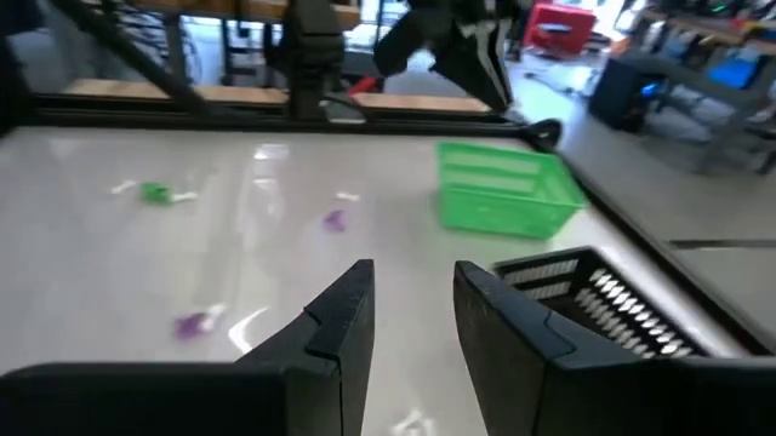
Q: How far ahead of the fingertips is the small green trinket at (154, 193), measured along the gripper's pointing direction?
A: 29.2 centimetres.
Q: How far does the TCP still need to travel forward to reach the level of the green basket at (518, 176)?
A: 38.7 centimetres.
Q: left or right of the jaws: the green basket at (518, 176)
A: Right.
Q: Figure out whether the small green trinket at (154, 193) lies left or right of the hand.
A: Left.
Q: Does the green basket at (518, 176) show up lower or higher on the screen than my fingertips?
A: Higher.
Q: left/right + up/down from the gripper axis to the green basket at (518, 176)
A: 15.6 centimetres right and 7.3 centimetres down.
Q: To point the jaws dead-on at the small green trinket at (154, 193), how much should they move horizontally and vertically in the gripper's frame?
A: 25.1 centimetres left and 6.6 centimetres down.
